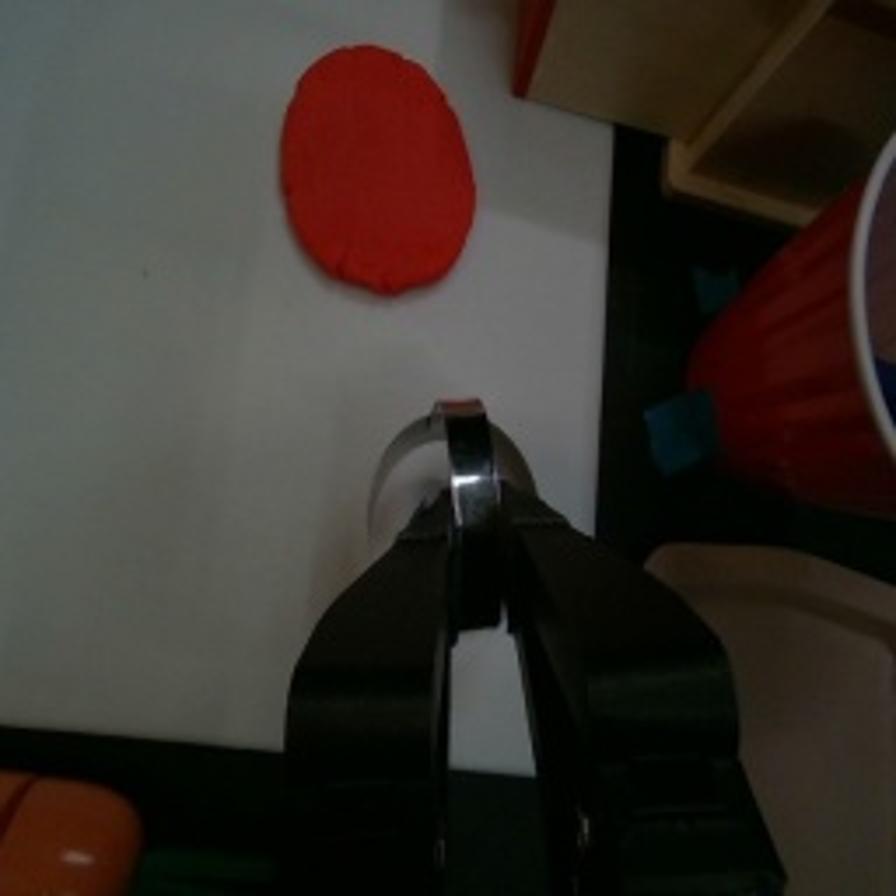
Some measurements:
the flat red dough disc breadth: 7.6 cm
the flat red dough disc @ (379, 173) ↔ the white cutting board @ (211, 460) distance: 10.7 cm
